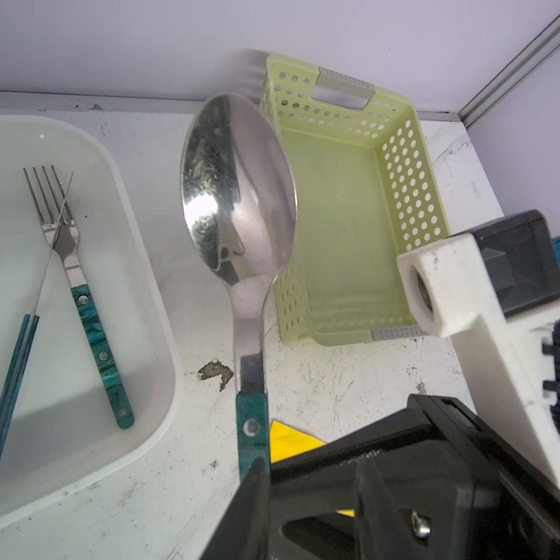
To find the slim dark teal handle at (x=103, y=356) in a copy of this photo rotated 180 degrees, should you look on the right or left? right
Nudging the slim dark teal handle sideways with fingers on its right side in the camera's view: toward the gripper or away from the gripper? away from the gripper
